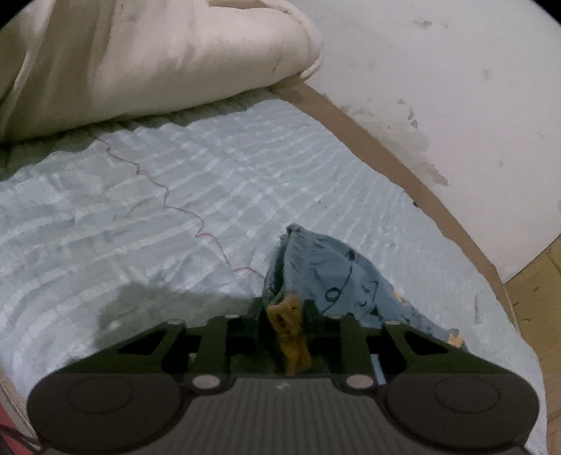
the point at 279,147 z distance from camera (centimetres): 35.3
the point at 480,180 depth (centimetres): 101.6
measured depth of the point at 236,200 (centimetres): 22.4
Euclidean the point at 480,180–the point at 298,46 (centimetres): 111.6
